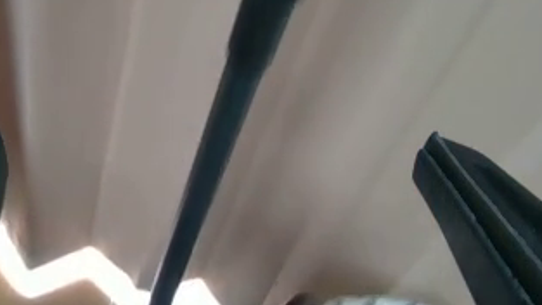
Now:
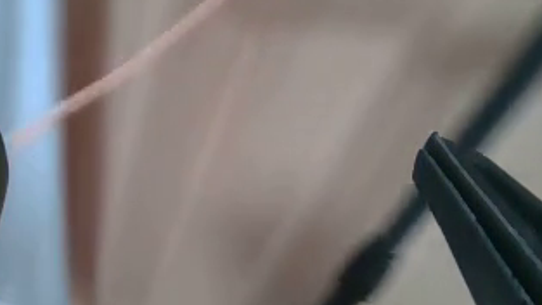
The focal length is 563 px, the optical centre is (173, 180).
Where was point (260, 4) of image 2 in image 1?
out of view
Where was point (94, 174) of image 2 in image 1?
out of view
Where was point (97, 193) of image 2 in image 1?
[2, 22]
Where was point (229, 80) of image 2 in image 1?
out of view
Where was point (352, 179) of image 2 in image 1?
out of view
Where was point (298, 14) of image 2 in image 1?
out of view
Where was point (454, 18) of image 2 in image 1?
out of view
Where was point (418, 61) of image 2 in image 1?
out of view
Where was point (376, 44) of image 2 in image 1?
out of view
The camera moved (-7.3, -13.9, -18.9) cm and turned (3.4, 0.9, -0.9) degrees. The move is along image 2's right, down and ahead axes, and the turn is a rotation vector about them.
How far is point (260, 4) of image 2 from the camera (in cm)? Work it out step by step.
Match in image 1: out of view, so can't triangulate
Depth ≈ 51.8 cm
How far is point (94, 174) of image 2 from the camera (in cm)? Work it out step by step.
Match in image 1: out of view, so can't triangulate
Depth ≈ 70.6 cm
